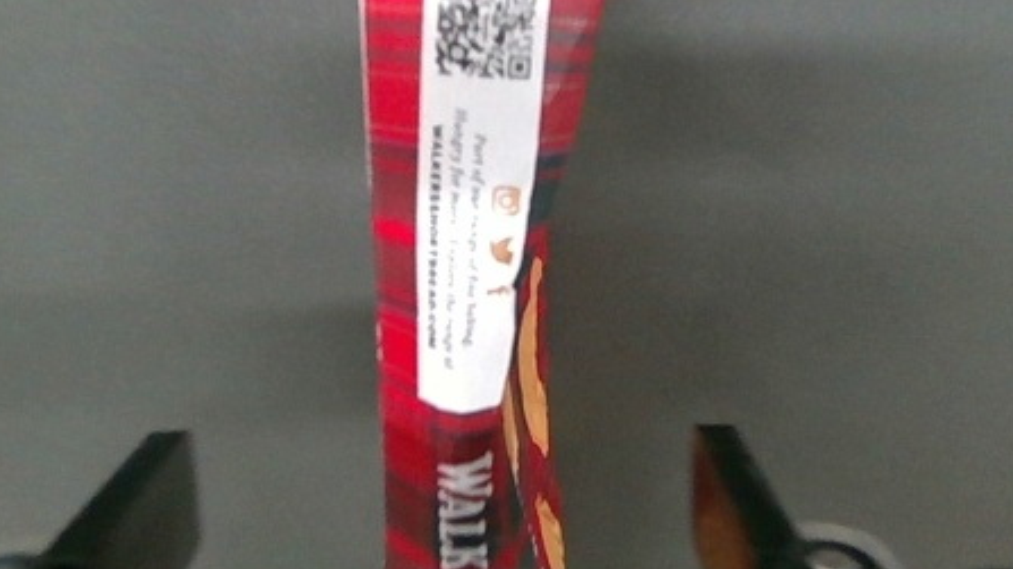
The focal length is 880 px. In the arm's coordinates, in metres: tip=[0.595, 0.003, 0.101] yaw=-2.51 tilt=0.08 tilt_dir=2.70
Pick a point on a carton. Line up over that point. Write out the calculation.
Carton: pixel (483, 279)
Going straight down, the gripper lands at: (437, 436)
Gap right in the image ≈ 0.009 m
Gap up in the image ≈ 0.037 m
Image right, in the arm's axes = (cos(yaw), sin(yaw)) = (cos(-2.51), sin(-2.51)) = (-0.807, -0.590)
Image up, in the arm's axes = (-sin(yaw), cos(yaw)) = (0.590, -0.807)
Move = gap right × image right + gap up × image up = 0.009 × (-0.807, -0.590) + 0.037 × (0.590, -0.807) = (0.015, -0.035) m
New position = tip + move = (0.595, 0.003) + (0.015, -0.035) = (0.610, -0.032) m
Length of the move = √(0.015² + (-0.035)²) = 0.038 m
Lined up to begin with (within 0.02 m)? 0.038 ≥ 0.02, so no
